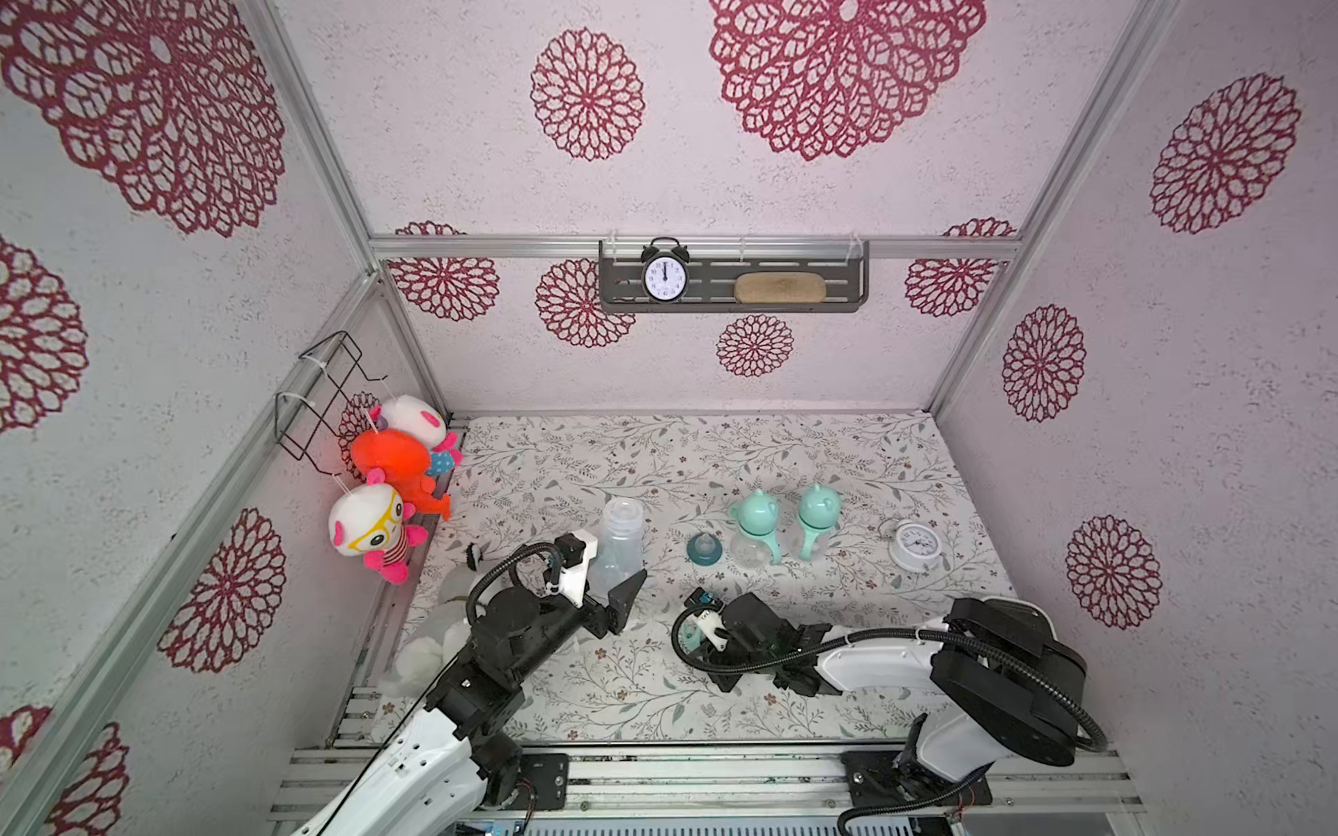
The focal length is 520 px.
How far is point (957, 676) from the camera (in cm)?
45.7
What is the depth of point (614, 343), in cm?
113.8
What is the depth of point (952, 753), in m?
0.594
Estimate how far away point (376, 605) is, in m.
0.983
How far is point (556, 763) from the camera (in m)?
0.766
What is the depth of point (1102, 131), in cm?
79.1
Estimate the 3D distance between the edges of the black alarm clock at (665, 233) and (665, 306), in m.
0.130
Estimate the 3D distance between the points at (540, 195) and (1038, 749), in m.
0.997
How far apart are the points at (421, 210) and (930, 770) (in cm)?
114.2
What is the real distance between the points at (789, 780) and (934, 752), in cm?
24.3
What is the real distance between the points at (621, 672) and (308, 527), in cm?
55.1
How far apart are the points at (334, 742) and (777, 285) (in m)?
1.045
